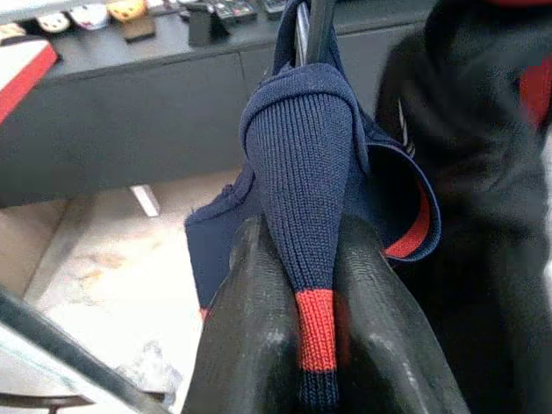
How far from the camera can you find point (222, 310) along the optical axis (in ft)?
0.20

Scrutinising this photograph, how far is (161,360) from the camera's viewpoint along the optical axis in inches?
33.18

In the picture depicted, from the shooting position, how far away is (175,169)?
3.100 ft

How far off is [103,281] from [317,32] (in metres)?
1.10

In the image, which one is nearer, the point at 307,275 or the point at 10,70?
the point at 307,275

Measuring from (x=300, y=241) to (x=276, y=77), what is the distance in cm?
3.8

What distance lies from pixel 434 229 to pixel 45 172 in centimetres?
104.2

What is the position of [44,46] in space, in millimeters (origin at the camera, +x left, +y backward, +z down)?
(291, -444, -203)

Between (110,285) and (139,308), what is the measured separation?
138mm

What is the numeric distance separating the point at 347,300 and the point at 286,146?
1.26 inches

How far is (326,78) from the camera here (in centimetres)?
7.6

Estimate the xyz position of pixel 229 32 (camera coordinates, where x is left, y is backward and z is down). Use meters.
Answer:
(0.105, -0.799, -0.395)

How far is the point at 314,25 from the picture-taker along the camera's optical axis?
0.09 m

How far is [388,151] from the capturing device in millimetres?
105

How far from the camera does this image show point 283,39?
112mm

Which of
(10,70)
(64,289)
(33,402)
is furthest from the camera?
(64,289)

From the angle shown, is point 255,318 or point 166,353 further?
point 166,353

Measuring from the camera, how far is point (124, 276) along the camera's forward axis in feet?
3.37

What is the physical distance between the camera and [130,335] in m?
0.90

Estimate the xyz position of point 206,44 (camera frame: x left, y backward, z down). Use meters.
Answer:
(0.151, -0.769, -0.355)

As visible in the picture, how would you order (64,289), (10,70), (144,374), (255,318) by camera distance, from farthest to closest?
(64,289) → (144,374) → (10,70) → (255,318)

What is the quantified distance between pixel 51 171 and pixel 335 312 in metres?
1.04

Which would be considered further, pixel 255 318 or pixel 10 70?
pixel 10 70
